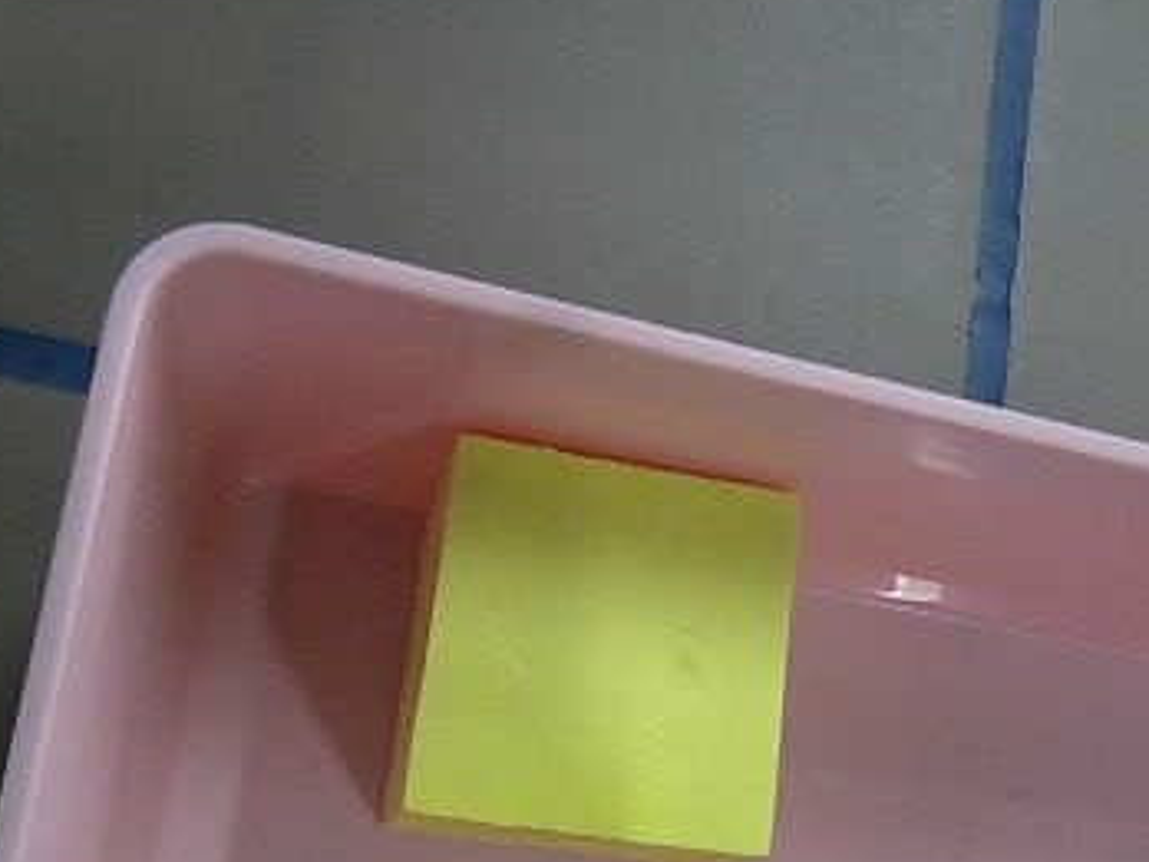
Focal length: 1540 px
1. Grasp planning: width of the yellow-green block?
63 mm.
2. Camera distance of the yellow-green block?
257 mm.
